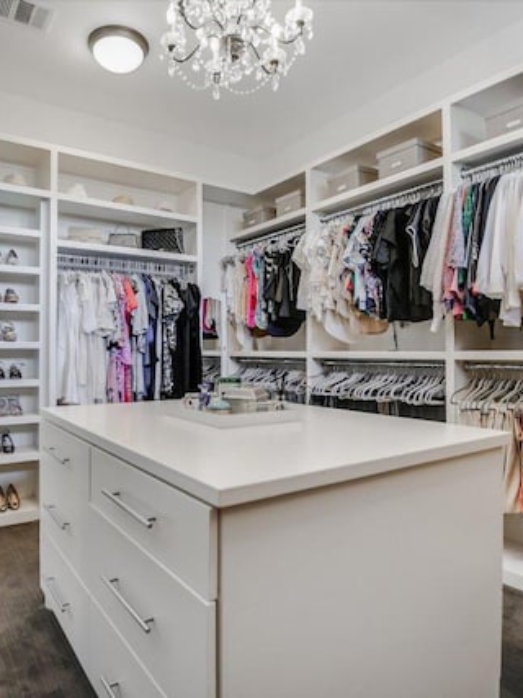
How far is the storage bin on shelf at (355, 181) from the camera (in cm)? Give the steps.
Edges: (326, 187), (377, 169)
Actual span ≈ 34.1 cm
Apparent span = √((377 − 326)² + (187 − 169)²) = 54 px
Focal length ≈ 490 px
Distance from the camera = focal length × actual span ÷ apparent span = 490 × 34.1 ÷ 54 = 309.4 cm
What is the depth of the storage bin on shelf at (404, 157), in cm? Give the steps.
Edges: (376, 169), (438, 145)
Actual span ≈ 37.1 cm
Apparent span = √((438 − 376)² + (169 − 145)²) = 66 px
Distance from the camera = focal length × actual span ÷ apparent span = 490 × 37.1 ÷ 66 = 275.4 cm
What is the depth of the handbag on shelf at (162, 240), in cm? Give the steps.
Edges: (140, 241), (184, 241)
Actual span ≈ 33.9 cm
Apparent span = 184 − 140 = 44 px
Distance from the camera = focal length × actual span ÷ apparent span = 490 × 33.9 ÷ 44 = 377.5 cm
